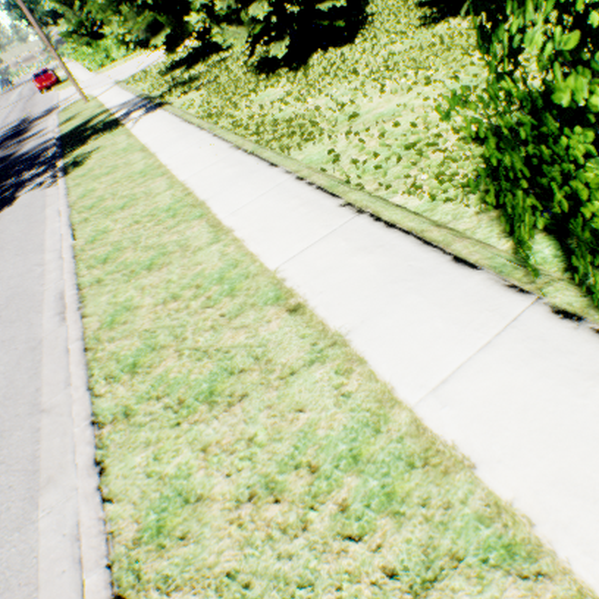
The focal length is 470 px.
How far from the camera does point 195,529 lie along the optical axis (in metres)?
3.04

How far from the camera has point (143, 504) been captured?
3337mm

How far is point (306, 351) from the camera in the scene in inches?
146

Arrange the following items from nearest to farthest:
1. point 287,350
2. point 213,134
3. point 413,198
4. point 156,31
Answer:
point 287,350
point 413,198
point 213,134
point 156,31

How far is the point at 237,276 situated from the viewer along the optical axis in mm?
4934

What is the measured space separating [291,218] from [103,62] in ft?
134

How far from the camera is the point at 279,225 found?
5.41 metres

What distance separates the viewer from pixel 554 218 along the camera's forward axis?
337cm

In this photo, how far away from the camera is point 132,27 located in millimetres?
16850

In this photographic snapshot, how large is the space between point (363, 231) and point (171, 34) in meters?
17.2

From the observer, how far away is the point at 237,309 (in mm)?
4510

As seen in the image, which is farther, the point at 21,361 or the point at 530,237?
the point at 21,361

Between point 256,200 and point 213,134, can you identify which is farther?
point 213,134

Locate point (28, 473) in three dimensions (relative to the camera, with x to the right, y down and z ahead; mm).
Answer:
(-2160, 1357, 4220)

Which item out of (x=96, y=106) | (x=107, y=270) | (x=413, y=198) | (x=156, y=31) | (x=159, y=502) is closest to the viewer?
(x=159, y=502)

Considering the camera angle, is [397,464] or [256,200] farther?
[256,200]

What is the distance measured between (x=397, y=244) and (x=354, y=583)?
8.71 ft

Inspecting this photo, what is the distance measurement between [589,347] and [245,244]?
144 inches

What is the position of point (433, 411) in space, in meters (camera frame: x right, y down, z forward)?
(0.82, 0.66, 2.90)

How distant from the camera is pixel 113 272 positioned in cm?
622

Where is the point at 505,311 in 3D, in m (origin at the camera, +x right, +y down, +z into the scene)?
(1.43, 0.08, 3.19)

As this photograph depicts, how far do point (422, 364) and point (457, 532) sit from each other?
3.41ft

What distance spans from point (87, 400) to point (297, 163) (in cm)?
399
